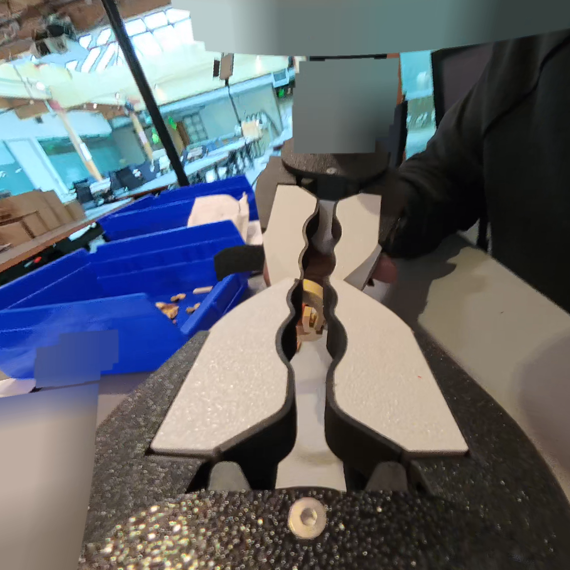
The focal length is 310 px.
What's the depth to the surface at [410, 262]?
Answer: 0.412 m
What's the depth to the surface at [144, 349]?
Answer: 0.329 m
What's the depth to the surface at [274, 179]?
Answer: 0.206 m
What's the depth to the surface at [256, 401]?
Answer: 0.072 m
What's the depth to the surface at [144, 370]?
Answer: 0.354 m
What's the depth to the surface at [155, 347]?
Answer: 0.324 m
